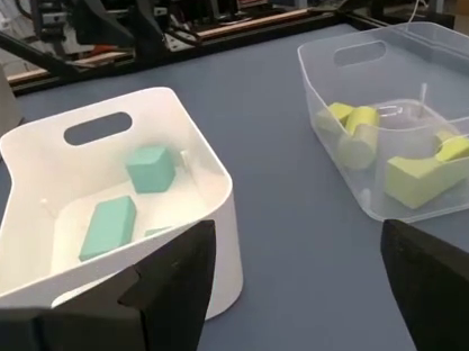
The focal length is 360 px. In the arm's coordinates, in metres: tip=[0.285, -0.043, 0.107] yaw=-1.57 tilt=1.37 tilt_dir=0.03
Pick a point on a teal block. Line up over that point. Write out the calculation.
Teal block: pixel (109, 233)
Spot straight below the gripper: below the image
Gap right in the image: about -0.134 m
Gap up in the image: about 0.112 m
Image right, in the arm's axes = (cos(yaw), sin(yaw)) = (cos(-1.57), sin(-1.57)) = (0.001, -1.000)
Image up, in the arm's axes = (-sin(yaw), cos(yaw)) = (1.000, 0.001)
Move = gap right * image right + gap up * image up = -0.134 * (0.001, -1.000) + 0.112 * (1.000, 0.001) = (0.112, 0.134) m
Target = tip + move = (0.285, -0.043) + (0.112, 0.134) = (0.397, 0.091) m
Distance to move = sqrt(0.112^2 + 0.134^2) = 0.175 m
Lined up before moving (within 0.02 m)? 0.175 >= 0.02, so no
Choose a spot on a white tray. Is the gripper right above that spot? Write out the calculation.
White tray: pixel (66, 176)
Spot straight below the gripper: below the image
Gap right in the image: about -0.194 m
Gap up in the image: about 0.181 m
Image right, in the arm's axes = (cos(yaw), sin(yaw)) = (cos(-1.57), sin(-1.57)) = (0.001, -1.000)
Image up, in the arm's axes = (-sin(yaw), cos(yaw)) = (1.000, 0.001)
Move = gap right * image right + gap up * image up = -0.194 * (0.001, -1.000) + 0.181 * (1.000, 0.001) = (0.181, 0.194) m
Target = tip + move = (0.285, -0.043) + (0.181, 0.194) = (0.466, 0.151) m
Distance to move = sqrt(0.181^2 + 0.194^2) = 0.265 m
Lined up (within 0.02 m)? 0.265 >= 0.02, so no
